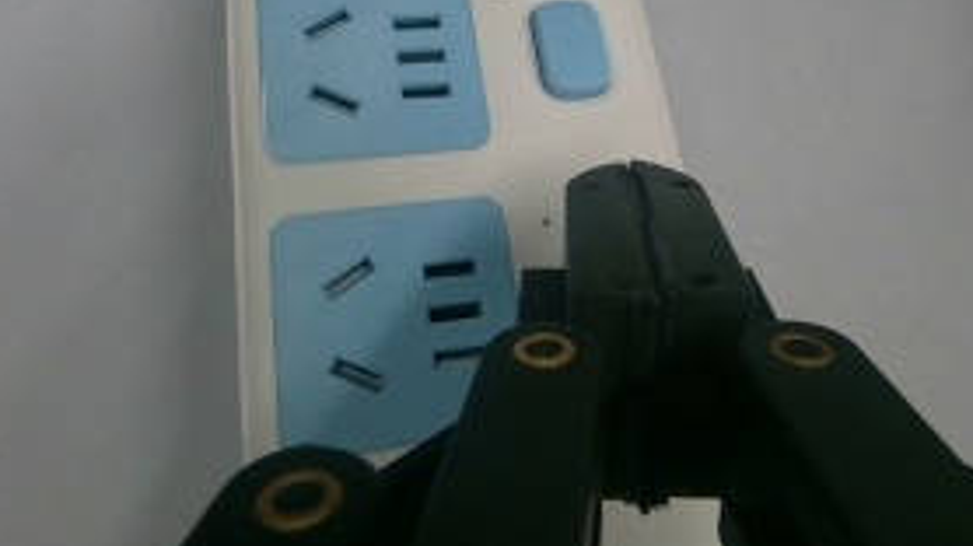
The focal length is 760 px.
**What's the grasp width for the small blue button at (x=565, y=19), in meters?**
About 0.012 meters.

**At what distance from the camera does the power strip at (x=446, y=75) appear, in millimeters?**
About 125 millimeters.

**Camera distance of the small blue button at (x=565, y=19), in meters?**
About 0.133 meters.

